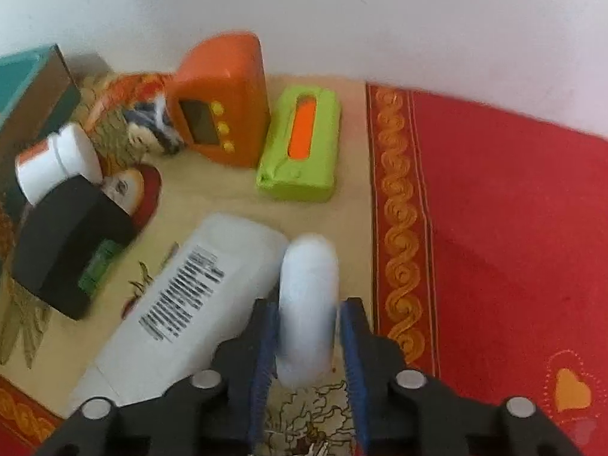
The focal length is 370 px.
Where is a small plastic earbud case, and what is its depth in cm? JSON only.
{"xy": [307, 310], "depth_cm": 11.5}
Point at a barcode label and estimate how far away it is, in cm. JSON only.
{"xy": [184, 310], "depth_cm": 13.8}
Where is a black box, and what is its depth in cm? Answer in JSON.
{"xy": [70, 244], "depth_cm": 14.8}
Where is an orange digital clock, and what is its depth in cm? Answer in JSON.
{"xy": [223, 100], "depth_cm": 16.1}
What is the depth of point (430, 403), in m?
0.068
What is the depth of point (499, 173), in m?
0.201
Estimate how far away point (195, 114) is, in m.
0.171
